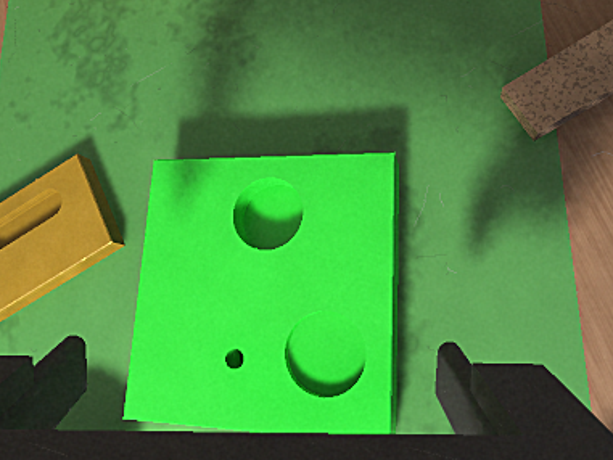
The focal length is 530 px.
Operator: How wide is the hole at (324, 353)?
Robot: 2.9 cm
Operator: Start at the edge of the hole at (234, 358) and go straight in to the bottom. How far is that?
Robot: 1.4 cm
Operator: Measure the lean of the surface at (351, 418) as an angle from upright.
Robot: 90°
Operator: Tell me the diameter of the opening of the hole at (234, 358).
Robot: 0.7 cm
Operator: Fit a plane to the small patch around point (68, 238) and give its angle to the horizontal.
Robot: 0°
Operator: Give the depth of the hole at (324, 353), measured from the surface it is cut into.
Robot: 0.4 cm
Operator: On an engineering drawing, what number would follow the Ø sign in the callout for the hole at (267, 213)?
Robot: 2.8 cm
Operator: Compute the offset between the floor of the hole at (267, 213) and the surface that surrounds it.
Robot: 1.1 cm
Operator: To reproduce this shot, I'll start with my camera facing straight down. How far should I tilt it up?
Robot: 18°
